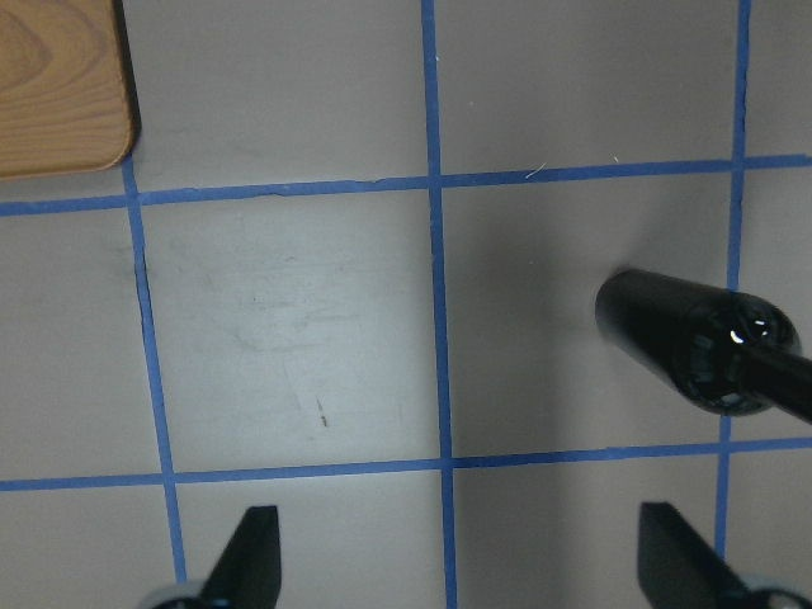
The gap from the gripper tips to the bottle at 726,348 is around 228 mm.
